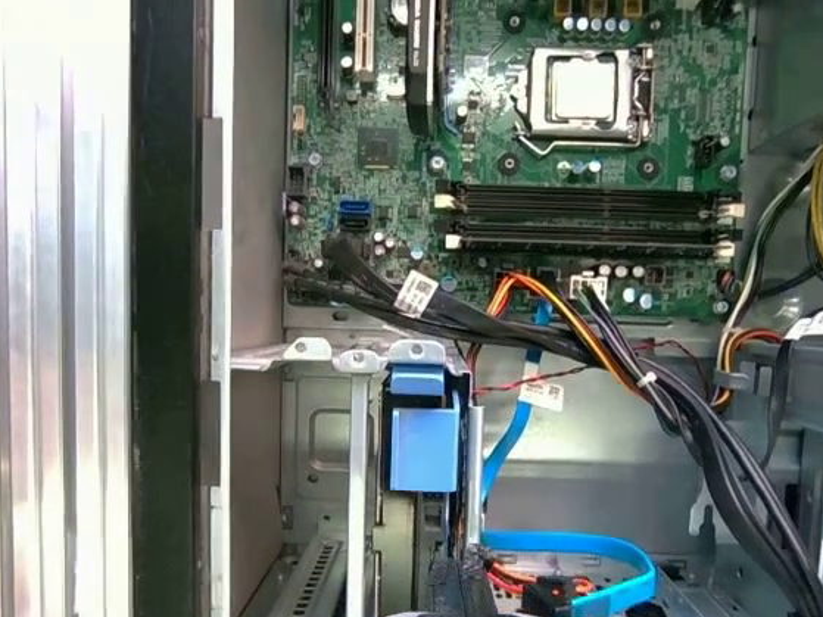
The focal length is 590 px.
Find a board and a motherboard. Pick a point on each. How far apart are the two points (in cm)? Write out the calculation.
Board: pixel (355, 149), depth ≈ 31.5 cm
Motherboard: pixel (551, 139), depth ≈ 31.1 cm
Offset in the image plane ≈ 10.5 cm
Depth offset = 31.5 - 31.1 = 0.4 cm
Distance = √(offset in the image plane² + depth offset²) = √(10.5² + 0.4²) = 10.5 cm
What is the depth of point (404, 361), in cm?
18.1
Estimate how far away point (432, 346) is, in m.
0.180
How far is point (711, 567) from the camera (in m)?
0.334
